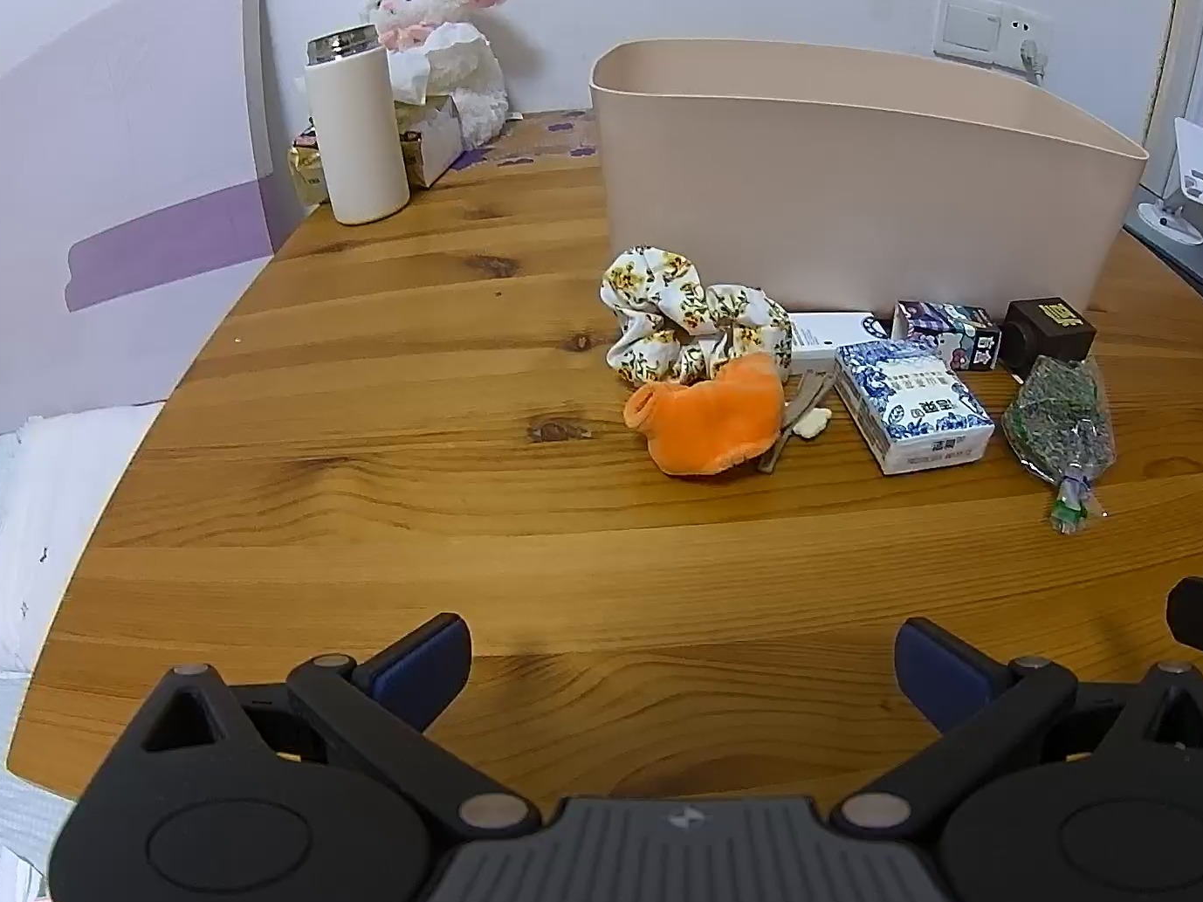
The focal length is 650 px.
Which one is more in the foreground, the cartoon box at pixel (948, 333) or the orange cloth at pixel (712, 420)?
the orange cloth

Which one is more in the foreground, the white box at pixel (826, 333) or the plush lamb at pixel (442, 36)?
the white box

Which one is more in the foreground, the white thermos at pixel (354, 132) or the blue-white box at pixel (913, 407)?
the blue-white box

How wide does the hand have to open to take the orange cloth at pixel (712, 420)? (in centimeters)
3.3 centimeters

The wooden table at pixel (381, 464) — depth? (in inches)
9.9 inches

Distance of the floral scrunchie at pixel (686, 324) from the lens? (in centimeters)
26.6 centimeters

